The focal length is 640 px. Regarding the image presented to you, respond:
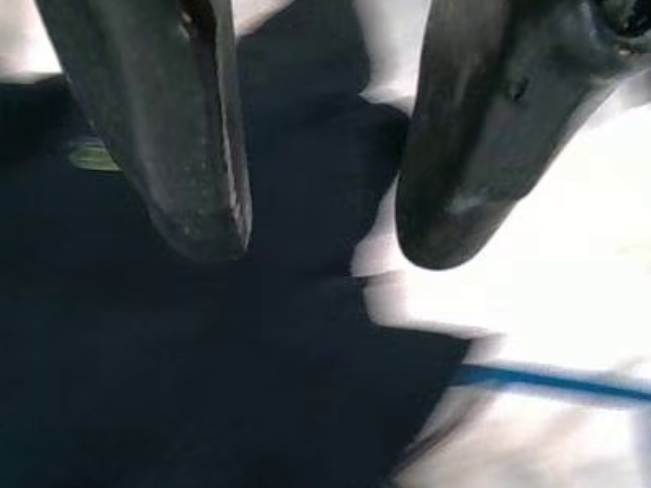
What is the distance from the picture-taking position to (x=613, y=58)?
0.061 metres

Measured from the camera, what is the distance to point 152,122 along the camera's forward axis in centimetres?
6.3

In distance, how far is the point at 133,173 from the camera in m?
0.071

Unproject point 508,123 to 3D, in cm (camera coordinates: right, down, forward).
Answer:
(1.8, -1.2, 6.6)

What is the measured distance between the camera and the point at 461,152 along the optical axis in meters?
0.072

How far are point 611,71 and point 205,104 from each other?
37mm

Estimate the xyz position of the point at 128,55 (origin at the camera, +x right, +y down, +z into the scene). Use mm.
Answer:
(-18, -17, 58)

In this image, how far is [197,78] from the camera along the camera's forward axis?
0.199 feet

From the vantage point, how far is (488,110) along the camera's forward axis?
6.6cm

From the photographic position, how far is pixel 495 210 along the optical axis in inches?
3.13

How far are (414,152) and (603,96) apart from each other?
0.098 feet

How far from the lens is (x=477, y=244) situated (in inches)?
3.62

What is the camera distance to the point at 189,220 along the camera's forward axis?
0.265 feet

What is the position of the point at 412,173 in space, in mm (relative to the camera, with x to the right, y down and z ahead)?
(12, -10, 90)
